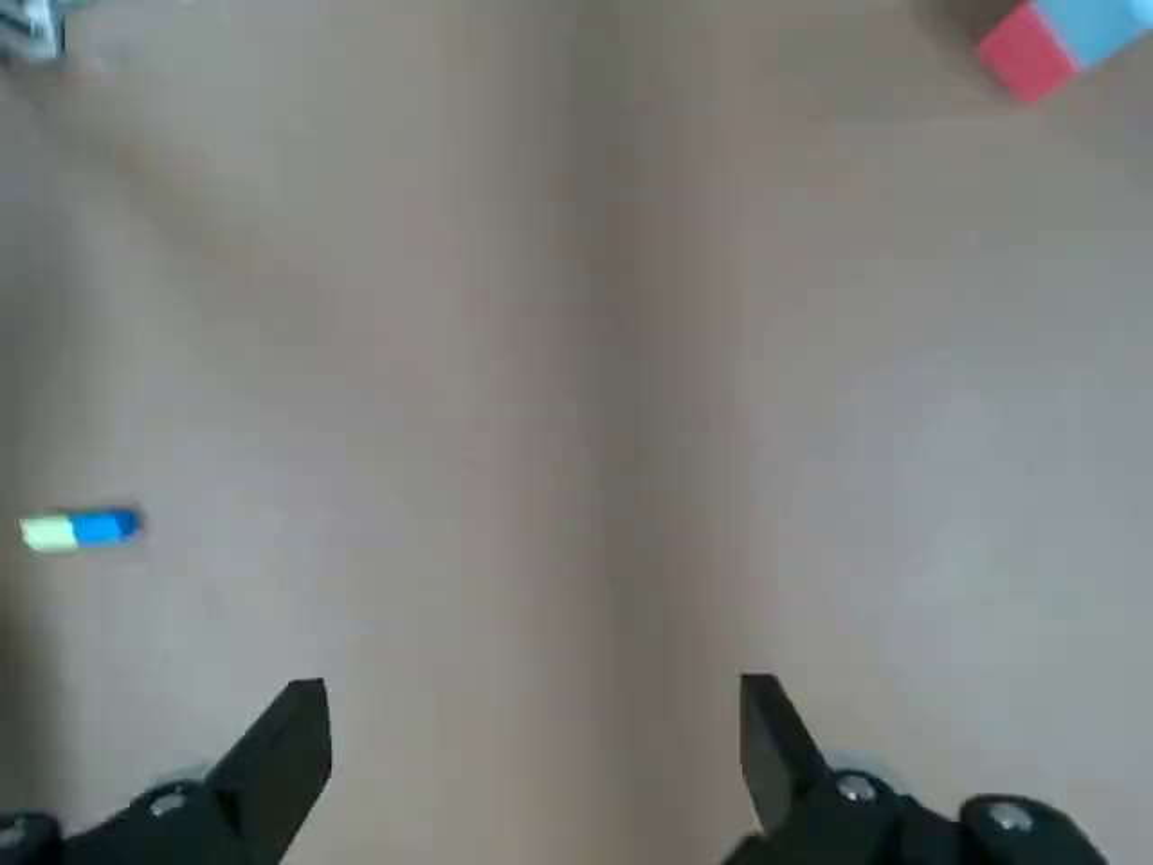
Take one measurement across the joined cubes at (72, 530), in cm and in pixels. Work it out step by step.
True span: about 10.1 cm
Endpoints: (22, 535), (143, 525)
Span in the image = sqrt((143 - 22)^2 + (535 - 525)^2) = 121 px
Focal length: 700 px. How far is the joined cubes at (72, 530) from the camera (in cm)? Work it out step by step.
Depth = focal length * true span / span in the image = 700 * 10.1 / 121 = 58.4 cm
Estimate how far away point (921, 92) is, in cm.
51.5
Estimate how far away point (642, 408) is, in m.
0.551
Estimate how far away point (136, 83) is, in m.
0.563
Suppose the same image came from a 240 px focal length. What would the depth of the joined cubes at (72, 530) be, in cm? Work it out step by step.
Depth = focal length * true span / span in the image = 240 * 10.1 / 121 = 20.0 cm
